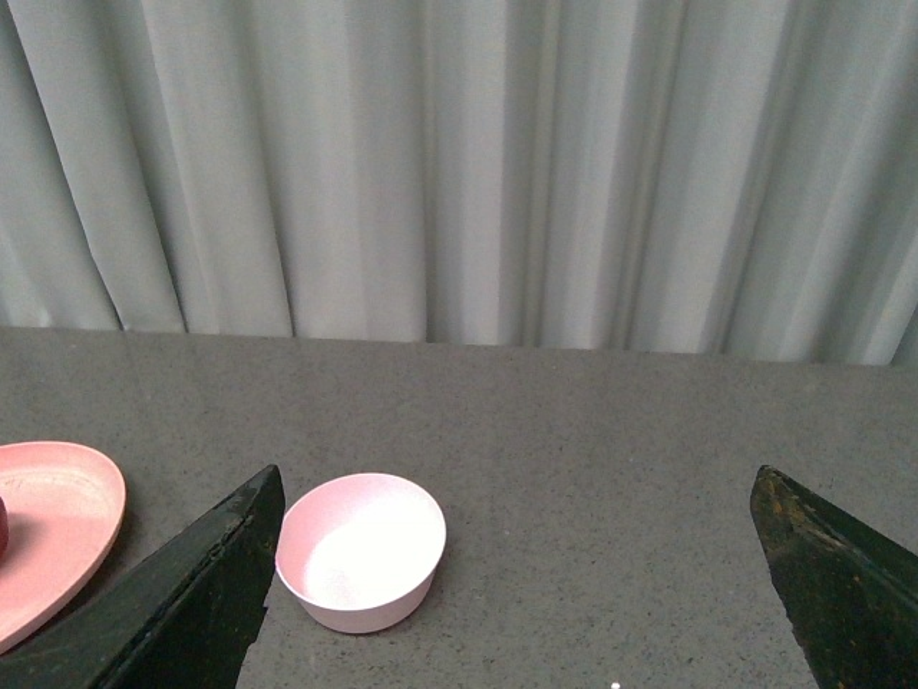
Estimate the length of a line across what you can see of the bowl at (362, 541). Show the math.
Physical size ≈ 12.2 cm
Opposite edges: (332, 627), (383, 473)
Apparent size = √((383 - 332)² + (627 - 473)²) = 162 px
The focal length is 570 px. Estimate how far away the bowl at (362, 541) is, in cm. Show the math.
Distance = focal length · physical size / apparent size = 570 · 12.2 / 162 = 42.9 cm
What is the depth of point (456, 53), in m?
0.58
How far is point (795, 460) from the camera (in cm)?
54.3
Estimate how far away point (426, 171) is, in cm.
65.4
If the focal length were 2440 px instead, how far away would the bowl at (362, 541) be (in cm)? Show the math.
Distance = focal length · physical size / apparent size = 2440 · 12.2 / 162 = 183.8 cm
